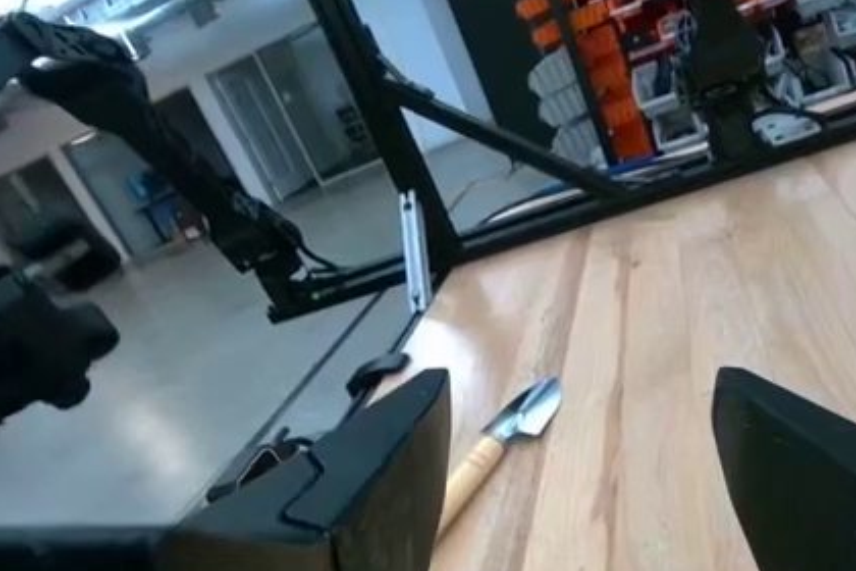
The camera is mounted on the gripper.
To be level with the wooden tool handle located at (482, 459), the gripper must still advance 0.25 m.
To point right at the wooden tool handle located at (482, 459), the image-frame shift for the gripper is down.
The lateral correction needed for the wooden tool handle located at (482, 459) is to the left.
